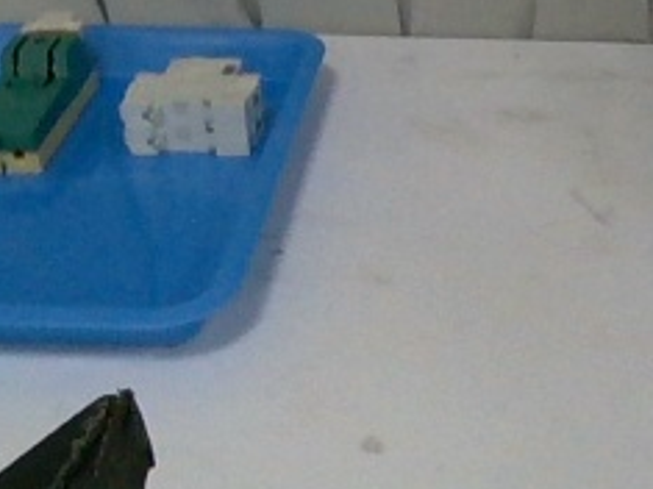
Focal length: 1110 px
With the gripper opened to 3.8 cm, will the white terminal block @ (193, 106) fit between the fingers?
No.
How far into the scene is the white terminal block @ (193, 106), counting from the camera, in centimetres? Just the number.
64.5
